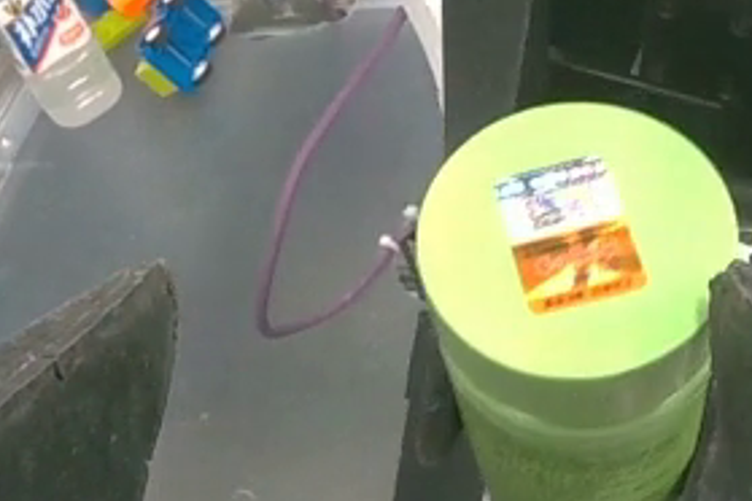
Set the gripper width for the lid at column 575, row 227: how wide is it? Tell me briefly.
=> Edge to edge, the lid at column 575, row 227 spans 4.8cm.
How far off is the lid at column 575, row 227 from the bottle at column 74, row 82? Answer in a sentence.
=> From the bottle at column 74, row 82 to the lid at column 575, row 227 it is 77.7cm.
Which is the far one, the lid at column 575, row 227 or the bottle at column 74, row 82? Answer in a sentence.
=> As for the lid at column 575, row 227 and the bottle at column 74, row 82, the farther away is the bottle.
